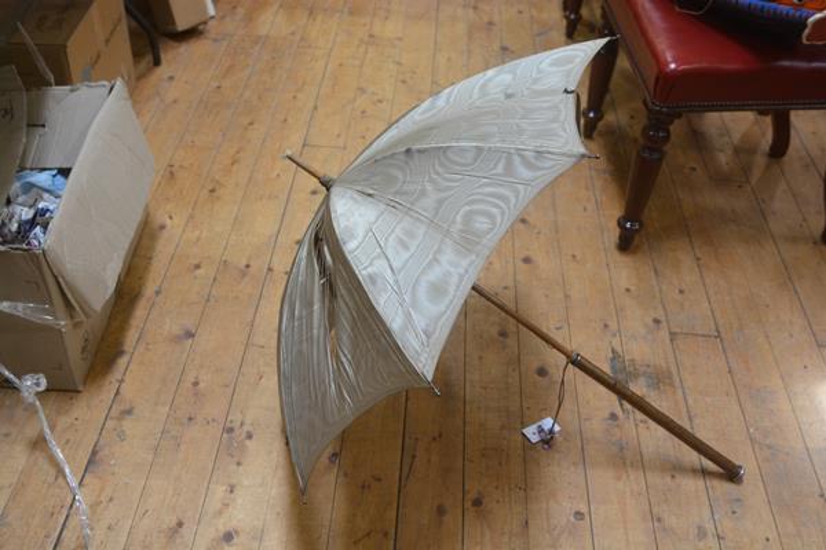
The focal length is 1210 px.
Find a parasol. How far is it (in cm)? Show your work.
Position in the image: (424, 246)
Edge pixels: (288, 440), (598, 40)
Span in pixels = √((598 − 288)² + (440 − 40)²) = 506 px
Physical span ≈ 75.0 cm
Distance from the camera = focal length × physical span / span in pixels = 1210 × 75.0 / 506 = 179.3 cm
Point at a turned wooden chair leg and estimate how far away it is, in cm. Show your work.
Position in the image: (644, 173)
Edge pixels: (621, 249), (662, 110)
Span in pixels = √((662 − 621)² + (249 − 110)²) = 145 px
Physical span ≈ 29.9 cm
Distance from the camera = focal length × physical span / span in pixels = 1210 × 29.9 / 145 = 249.5 cm
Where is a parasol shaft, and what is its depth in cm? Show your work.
Position in the image: (620, 389)
Edge pixels: (474, 285), (744, 475)
Span in pixels = √((744 − 474)² + (475 − 285)²) = 330 px
Physical span ≈ 56.3 cm
Distance from the camera = focal length × physical span / span in pixels = 1210 × 56.3 / 330 = 206.4 cm
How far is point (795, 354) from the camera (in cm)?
239.8
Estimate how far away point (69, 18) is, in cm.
262.6
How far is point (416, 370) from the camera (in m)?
1.623
